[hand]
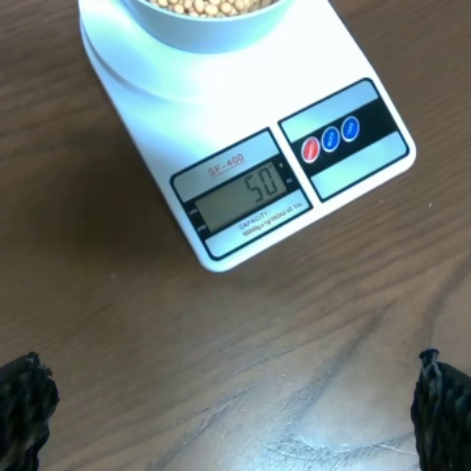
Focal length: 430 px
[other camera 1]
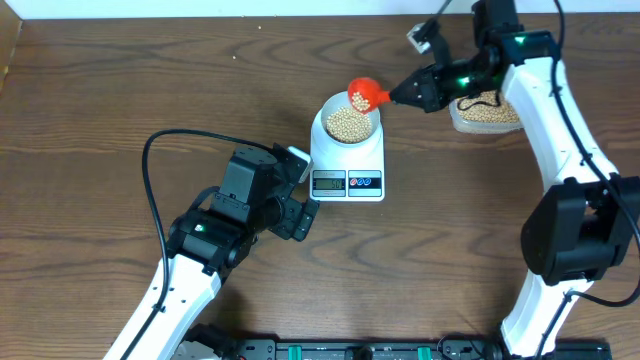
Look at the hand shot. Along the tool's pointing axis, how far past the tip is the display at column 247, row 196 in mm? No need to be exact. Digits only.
161
